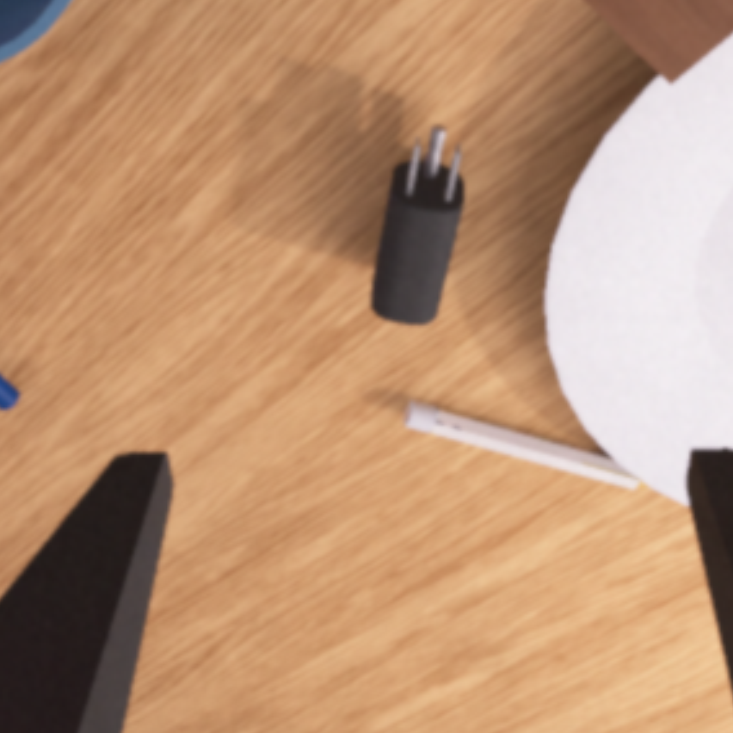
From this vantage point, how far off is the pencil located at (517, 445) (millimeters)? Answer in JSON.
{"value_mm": 447}
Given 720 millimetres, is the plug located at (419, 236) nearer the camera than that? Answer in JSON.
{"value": true}
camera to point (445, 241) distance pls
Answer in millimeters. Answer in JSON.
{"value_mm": 362}
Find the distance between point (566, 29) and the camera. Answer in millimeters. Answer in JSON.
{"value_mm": 339}
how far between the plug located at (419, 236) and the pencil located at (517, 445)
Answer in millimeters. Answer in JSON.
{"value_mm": 122}
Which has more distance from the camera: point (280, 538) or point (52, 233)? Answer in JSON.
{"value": "point (280, 538)"}
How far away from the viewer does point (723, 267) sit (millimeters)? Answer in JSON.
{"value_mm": 389}
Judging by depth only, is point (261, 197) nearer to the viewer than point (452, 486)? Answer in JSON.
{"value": true}
